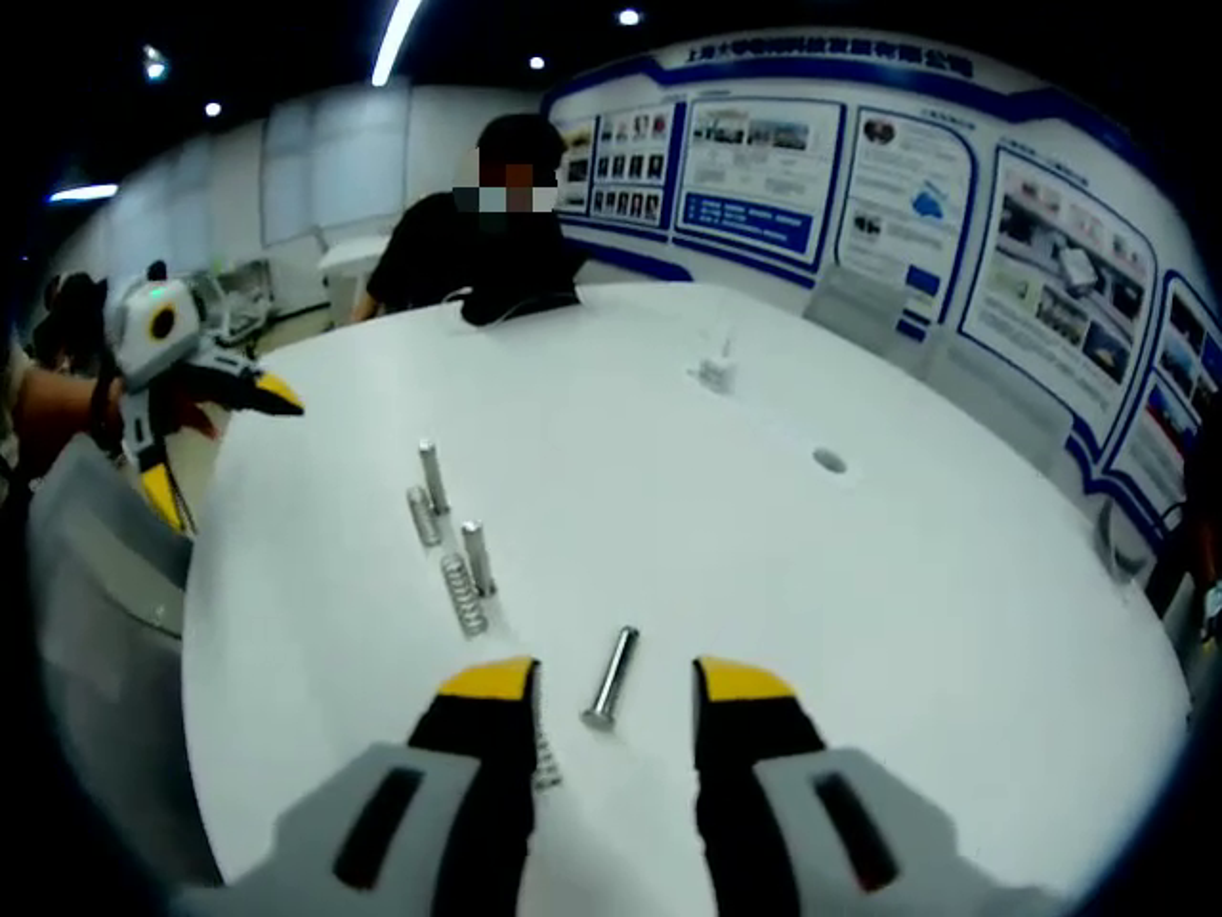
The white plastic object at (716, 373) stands 1.6 inches high.
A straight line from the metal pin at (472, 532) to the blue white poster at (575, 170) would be 165.8 inches long.
